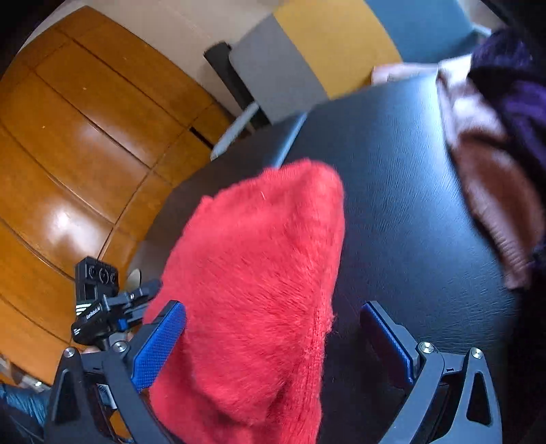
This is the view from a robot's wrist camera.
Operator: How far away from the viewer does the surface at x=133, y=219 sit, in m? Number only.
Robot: 0.998
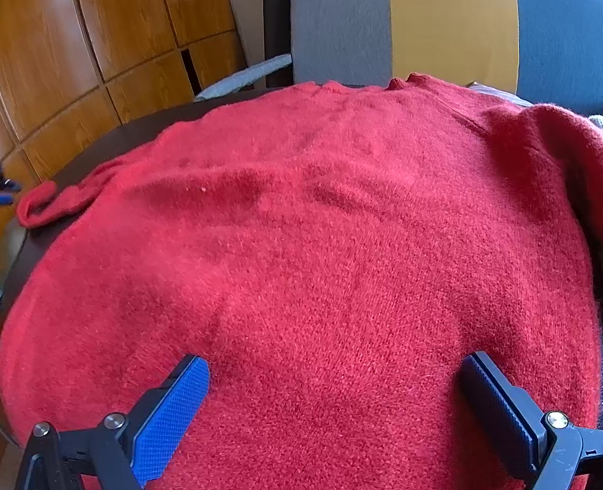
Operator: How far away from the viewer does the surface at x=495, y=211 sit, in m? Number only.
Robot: 0.157
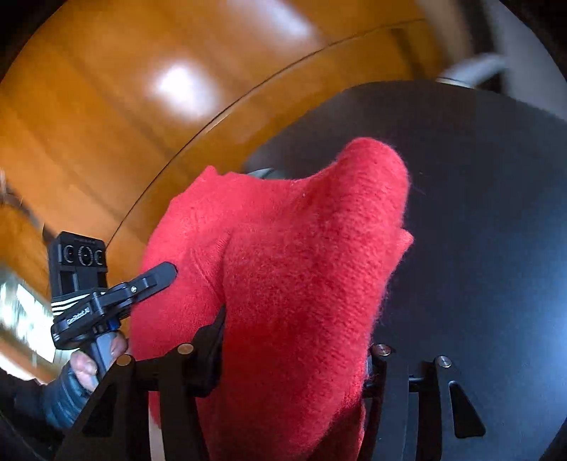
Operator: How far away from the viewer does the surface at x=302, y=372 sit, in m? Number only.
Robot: 0.062
